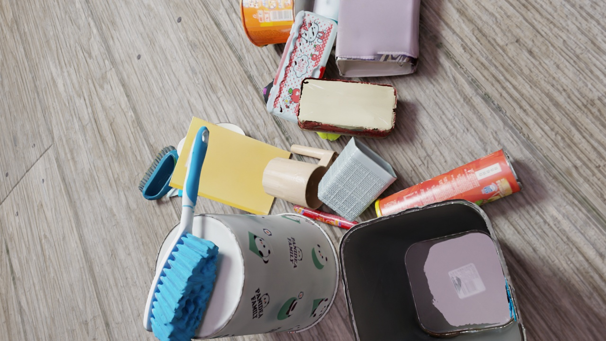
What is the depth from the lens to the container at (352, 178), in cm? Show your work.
Opposite edges: (377, 153), (333, 210)
Actual size across the view ≈ 12.4 cm
Size in the image = √((377 − 333)² + (210 − 153)²) = 72 px
Focal length ≈ 430 px
Depth = focal length × actual size ÷ size in the image = 430 × 12.4 ÷ 72 = 74.1 cm
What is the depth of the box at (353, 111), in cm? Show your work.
Opposite edges: (299, 103), (395, 112)
Actual size across the view ≈ 17.0 cm
Size in the image = √((395 − 299)² + (112 − 103)²) = 96 px
Depth = focal length × actual size ÷ size in the image = 430 × 17.0 ÷ 96 = 76.1 cm
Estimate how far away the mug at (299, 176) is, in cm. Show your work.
Opposite edges: (262, 184), (322, 203)
Actual size across the view ≈ 12.2 cm
Size in the image = √((322 − 262)² + (203 − 184)²) = 63 px
Depth = focal length × actual size ÷ size in the image = 430 × 12.2 ÷ 63 = 83.3 cm
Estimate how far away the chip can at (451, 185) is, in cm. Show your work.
Opposite edges: (378, 216), (510, 163)
Actual size across the view ≈ 22.6 cm
Size in the image = √((510 − 378)² + (216 − 163)²) = 142 px
Depth = focal length × actual size ÷ size in the image = 430 × 22.6 ÷ 142 = 68.4 cm
